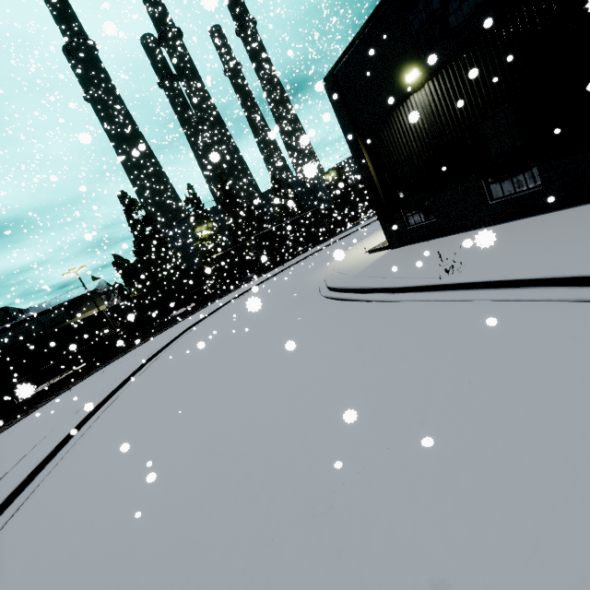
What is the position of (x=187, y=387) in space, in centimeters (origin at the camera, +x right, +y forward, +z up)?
(-335, 920, -289)

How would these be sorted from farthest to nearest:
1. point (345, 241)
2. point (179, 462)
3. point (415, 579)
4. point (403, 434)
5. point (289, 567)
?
point (345, 241) → point (179, 462) → point (403, 434) → point (289, 567) → point (415, 579)

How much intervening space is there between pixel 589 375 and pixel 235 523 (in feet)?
14.2

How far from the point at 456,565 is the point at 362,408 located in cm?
224

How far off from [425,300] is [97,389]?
51.1 ft

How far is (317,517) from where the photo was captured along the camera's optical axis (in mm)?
3096

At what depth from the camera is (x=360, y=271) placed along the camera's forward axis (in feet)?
40.7

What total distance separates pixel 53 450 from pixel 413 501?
10.5m

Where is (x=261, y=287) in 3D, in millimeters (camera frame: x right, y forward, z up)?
(-3155, 27656, 735)

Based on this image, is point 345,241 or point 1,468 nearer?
point 1,468

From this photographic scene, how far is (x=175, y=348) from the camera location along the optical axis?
1727 centimetres

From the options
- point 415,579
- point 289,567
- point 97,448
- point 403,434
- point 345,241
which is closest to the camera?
point 415,579

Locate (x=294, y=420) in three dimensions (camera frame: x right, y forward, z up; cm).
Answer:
(-1, 493, -210)

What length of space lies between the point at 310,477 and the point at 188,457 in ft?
9.17

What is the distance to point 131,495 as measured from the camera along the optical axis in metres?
5.05

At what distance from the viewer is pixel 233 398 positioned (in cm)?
686

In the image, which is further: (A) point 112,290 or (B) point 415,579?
(A) point 112,290

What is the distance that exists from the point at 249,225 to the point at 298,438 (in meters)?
46.5

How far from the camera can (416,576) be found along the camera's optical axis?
226 centimetres

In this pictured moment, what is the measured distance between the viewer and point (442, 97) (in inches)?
365

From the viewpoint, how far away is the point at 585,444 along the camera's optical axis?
2.59m

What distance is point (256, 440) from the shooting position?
4898 mm
